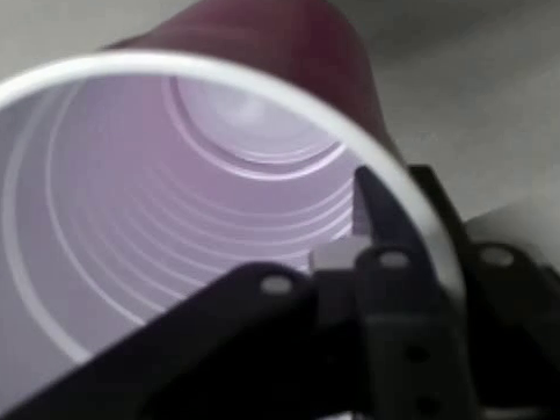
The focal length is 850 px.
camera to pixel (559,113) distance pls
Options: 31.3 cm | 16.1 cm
31.3 cm
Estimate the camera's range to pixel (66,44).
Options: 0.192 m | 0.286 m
0.286 m
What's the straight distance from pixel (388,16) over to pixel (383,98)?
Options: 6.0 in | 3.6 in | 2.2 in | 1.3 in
1.3 in
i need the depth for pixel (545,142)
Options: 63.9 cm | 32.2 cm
32.2 cm
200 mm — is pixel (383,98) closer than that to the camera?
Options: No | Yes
No
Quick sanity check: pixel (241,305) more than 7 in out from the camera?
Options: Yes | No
No
